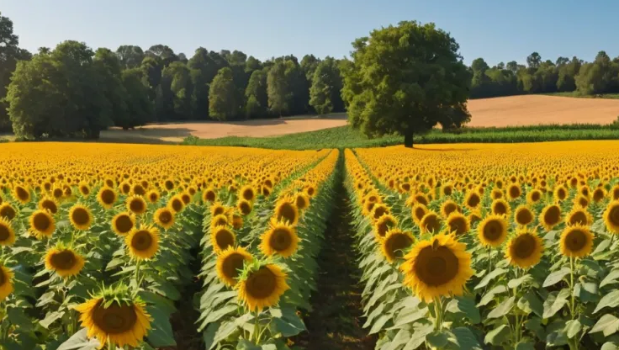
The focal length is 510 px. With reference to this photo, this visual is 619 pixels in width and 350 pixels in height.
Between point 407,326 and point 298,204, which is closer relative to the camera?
point 407,326

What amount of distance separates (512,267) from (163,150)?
42488 millimetres

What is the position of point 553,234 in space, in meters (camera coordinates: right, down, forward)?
(3.10, 0.76, 6.52)

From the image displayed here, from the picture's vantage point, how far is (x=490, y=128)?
6952 centimetres

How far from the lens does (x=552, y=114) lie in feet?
257

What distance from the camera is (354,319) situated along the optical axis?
7750mm

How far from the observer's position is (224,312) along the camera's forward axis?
452cm

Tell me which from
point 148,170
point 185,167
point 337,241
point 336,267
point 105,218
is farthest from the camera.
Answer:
point 185,167

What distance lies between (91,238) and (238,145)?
2399 inches

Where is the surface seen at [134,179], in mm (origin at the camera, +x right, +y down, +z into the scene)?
(-4694, 132, 13827)

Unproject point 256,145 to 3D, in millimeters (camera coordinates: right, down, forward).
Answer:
(-6841, -3674, 66062)

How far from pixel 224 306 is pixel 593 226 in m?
4.94

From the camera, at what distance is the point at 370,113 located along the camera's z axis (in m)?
52.5

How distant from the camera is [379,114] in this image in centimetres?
5264

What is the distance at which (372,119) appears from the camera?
52708mm

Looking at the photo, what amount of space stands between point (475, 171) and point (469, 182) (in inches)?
194

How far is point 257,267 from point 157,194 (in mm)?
7001

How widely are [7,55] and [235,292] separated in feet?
281

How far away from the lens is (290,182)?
14392 millimetres

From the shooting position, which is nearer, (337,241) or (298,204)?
(298,204)

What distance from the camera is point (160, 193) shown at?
37.8 ft

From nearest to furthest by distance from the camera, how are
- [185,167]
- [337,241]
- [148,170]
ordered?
[337,241], [148,170], [185,167]

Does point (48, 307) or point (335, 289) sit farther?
point (335, 289)
